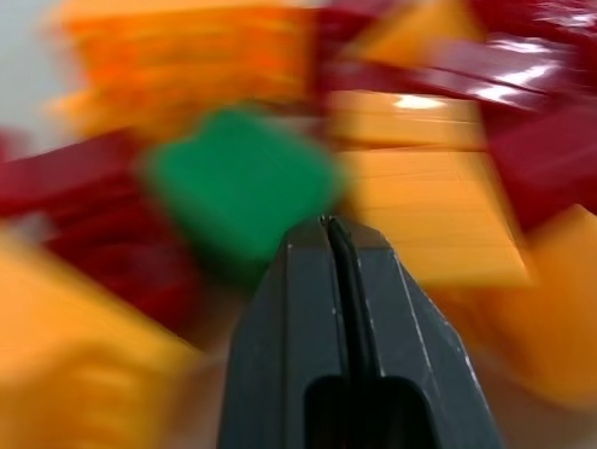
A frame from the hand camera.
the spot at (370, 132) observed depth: 0.126 metres
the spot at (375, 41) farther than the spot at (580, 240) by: 0.052 metres
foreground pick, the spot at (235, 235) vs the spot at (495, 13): The spot at (235, 235)
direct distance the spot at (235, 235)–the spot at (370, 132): 0.048 metres
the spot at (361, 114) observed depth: 0.132 metres
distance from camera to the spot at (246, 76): 0.142 metres
